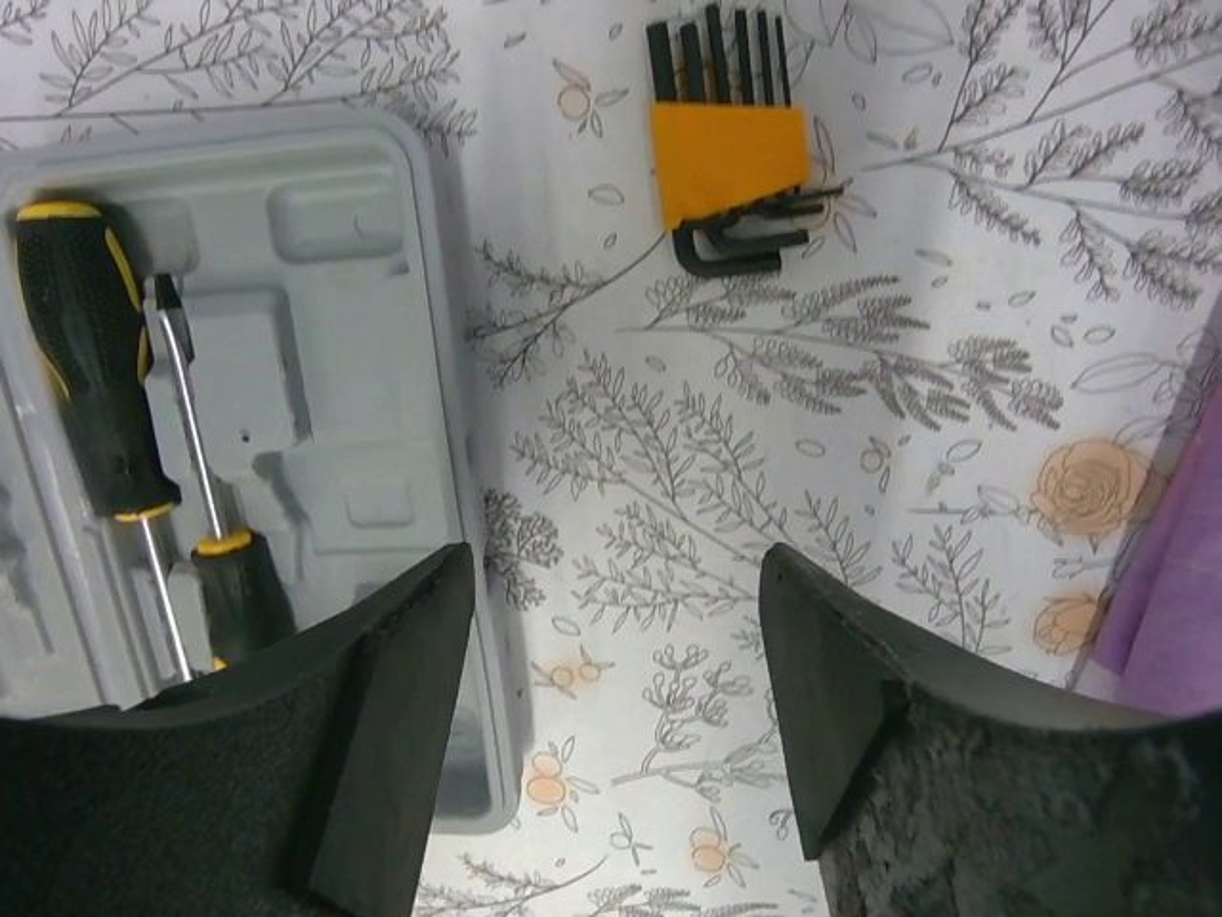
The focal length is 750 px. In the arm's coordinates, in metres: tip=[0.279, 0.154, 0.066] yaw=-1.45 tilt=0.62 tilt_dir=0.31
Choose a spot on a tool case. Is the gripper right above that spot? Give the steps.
Tool case: pixel (291, 220)
Going straight down, the gripper lands at: (647, 474)
Error right in the picture ≈ -0.093 m
Error up in the picture ≈ 0.069 m
Picture right, in the arm's axes = (cos(yaw), sin(yaw)) = (cos(-1.45), sin(-1.45)) = (0.121, -0.993)
Picture up, in the arm's axes = (-sin(yaw), cos(yaw)) = (0.993, 0.121)
Move = error right * picture right + error up * picture up = -0.093 * (0.121, -0.993) + 0.069 * (0.993, 0.121) = (0.057, 0.101) m
Target = tip + move = (0.279, 0.154) + (0.057, 0.101) = (0.336, 0.255) m
Length of the move = sqrt(0.057^2 + 0.101^2) = 0.116 m
Lined up (within 0.02 m)? 0.116 >= 0.02, so no
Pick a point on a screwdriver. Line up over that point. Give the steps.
Screwdriver: pixel (73, 268)
Going straight down, the gripper lands at: (647, 474)
Error right in the picture ≈ -0.142 m
Error up in the picture ≈ 0.058 m
Picture right, in the arm's axes = (cos(yaw), sin(yaw)) = (cos(-1.45), sin(-1.45)) = (0.121, -0.993)
Picture up, in the arm's axes = (-sin(yaw), cos(yaw)) = (0.993, 0.121)
Move = error right * picture right + error up * picture up = -0.142 * (0.121, -0.993) + 0.058 * (0.993, 0.121) = (0.040, 0.148) m
Target = tip + move = (0.279, 0.154) + (0.040, 0.148) = (0.319, 0.302) m
Length of the move = sqrt(0.040^2 + 0.148^2) = 0.153 m
Lined up before the move (within 0.02 m)? 0.153 >= 0.02, so no
